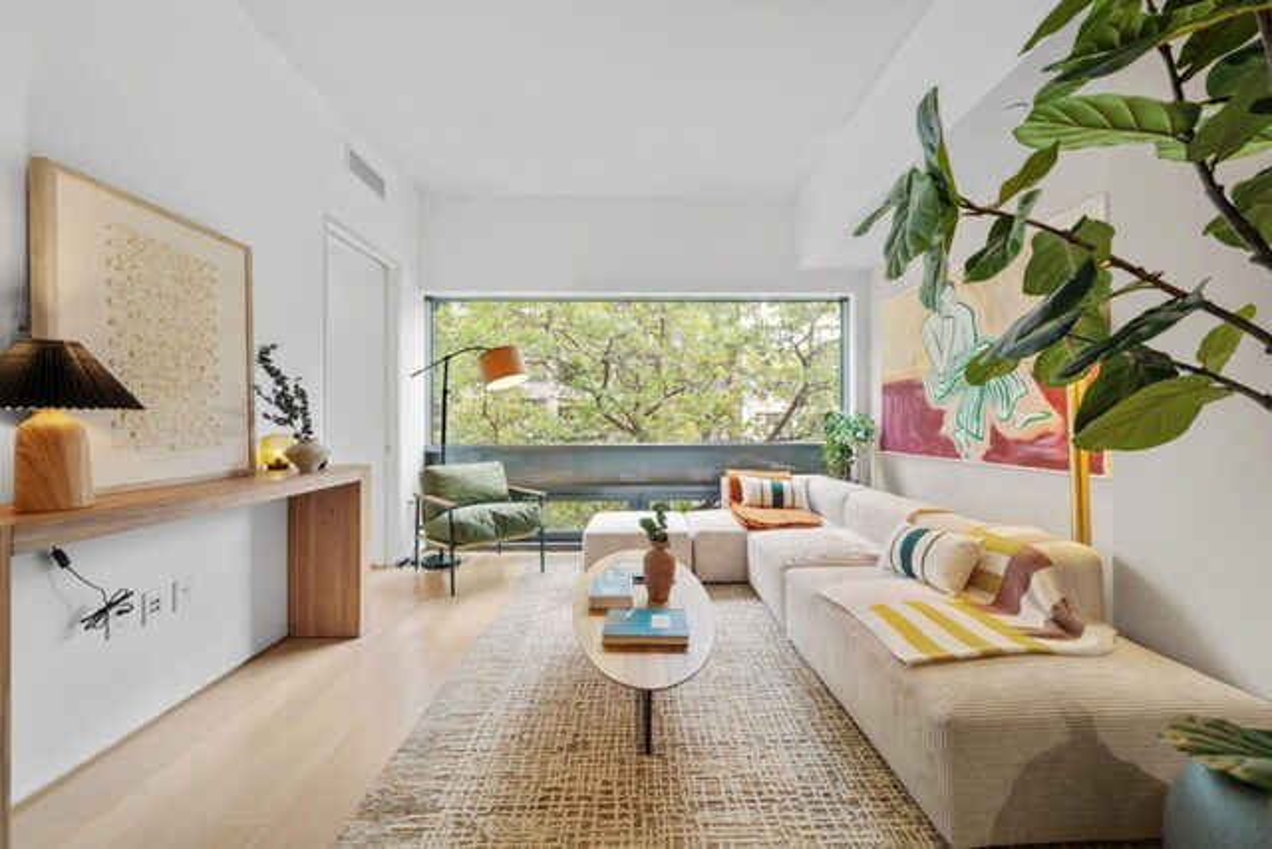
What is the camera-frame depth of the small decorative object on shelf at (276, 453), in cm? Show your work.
Opposite edges: (257, 442), (294, 442)
True span parallel to the image plane ≈ 18.0 cm
Span in the image = 294 − 257 = 37 px
Focal length ≈ 590 px
Distance = focal length × true span ÷ span in the image = 590 × 18.0 ÷ 37 = 287.0 cm
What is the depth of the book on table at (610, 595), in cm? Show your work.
Opposite edges: (587, 593), (632, 593)
True span parallel to the image plane ≈ 18.1 cm
Span in the image = 632 − 587 = 45 px
Distance = focal length × true span ÷ span in the image = 590 × 18.1 ÷ 45 = 237.3 cm
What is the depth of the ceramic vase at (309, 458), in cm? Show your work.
Opposite edges: (284, 455), (329, 455)
True span parallel to the image plane ≈ 21.4 cm
Span in the image = 329 − 284 = 45 px
Distance = focal length × true span ÷ span in the image = 590 × 21.4 ÷ 45 = 280.6 cm
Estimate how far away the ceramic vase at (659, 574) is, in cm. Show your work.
Opposite edges: (659, 541), (659, 606)
True span parallel to the image plane ≈ 26.7 cm
Span in the image = 606 − 541 = 65 px
Distance = focal length × true span ÷ span in the image = 590 × 26.7 ÷ 65 = 242.4 cm
